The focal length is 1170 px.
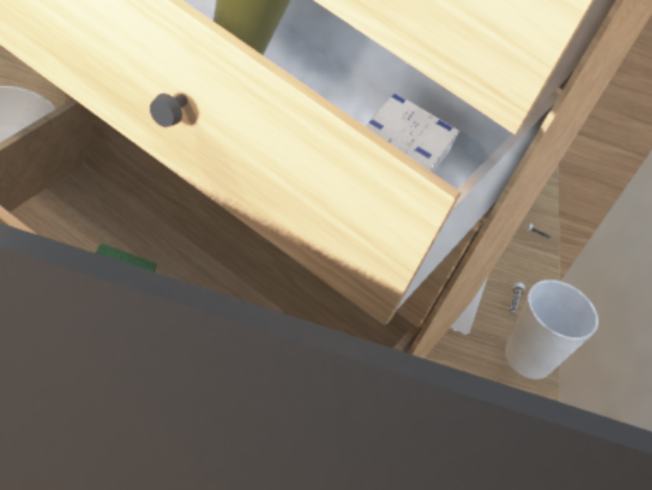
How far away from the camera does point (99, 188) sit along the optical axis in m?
1.374

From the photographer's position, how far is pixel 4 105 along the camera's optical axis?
1.399m

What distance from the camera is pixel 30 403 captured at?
865 millimetres

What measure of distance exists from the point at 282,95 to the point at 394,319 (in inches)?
17.11

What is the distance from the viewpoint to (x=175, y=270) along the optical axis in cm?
132.6

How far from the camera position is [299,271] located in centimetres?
128.8

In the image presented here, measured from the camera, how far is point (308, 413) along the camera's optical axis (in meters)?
0.826

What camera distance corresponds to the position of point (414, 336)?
3.982 feet

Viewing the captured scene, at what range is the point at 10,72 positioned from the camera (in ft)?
4.836

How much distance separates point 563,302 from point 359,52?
17.60 inches

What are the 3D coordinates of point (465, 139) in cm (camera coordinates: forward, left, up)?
(111.0, -13.2, 10.1)

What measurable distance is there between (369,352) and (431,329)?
43.4cm

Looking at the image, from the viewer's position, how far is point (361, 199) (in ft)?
2.887

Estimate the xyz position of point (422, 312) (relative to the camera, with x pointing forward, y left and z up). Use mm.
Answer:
(1150, -95, -67)

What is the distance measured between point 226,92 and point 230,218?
0.415m

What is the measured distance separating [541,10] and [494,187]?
215 mm

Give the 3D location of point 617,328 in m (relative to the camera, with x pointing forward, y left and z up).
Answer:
(1.667, -0.415, -0.119)
